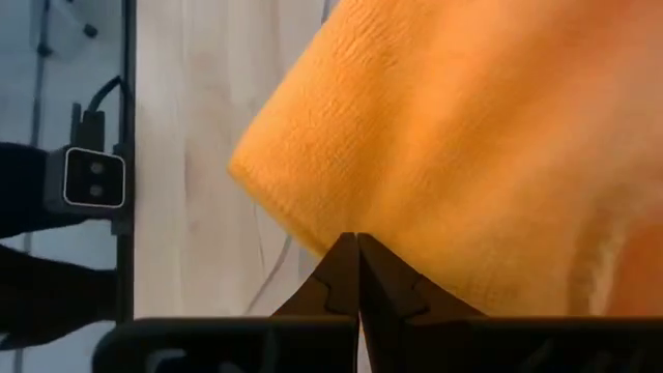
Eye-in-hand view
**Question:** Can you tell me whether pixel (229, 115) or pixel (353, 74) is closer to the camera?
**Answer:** It looks like pixel (353, 74) is nearer.

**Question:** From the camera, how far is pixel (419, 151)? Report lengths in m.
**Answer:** Roughly 0.125 m from the viewpoint.

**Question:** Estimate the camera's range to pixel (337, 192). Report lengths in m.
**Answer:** The camera is 0.125 m from pixel (337, 192).

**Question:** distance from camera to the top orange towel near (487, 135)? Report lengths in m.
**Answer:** Roughly 0.123 m.

